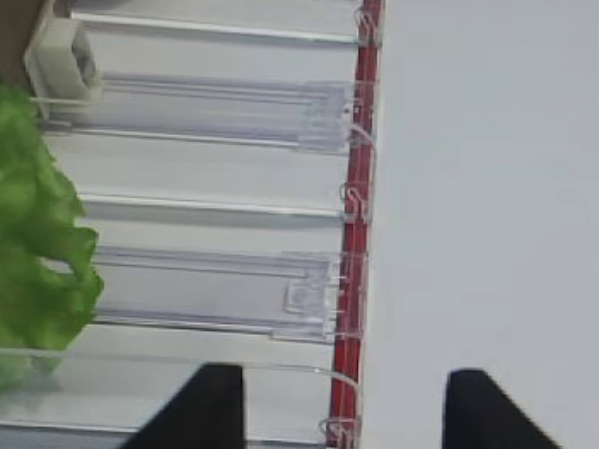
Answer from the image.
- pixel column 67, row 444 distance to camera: 30.1 cm
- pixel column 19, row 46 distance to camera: 35.3 cm
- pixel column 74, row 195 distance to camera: 26.8 cm
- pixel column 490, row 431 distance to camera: 9.5 cm
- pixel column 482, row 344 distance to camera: 32.2 cm
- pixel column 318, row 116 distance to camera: 39.9 cm
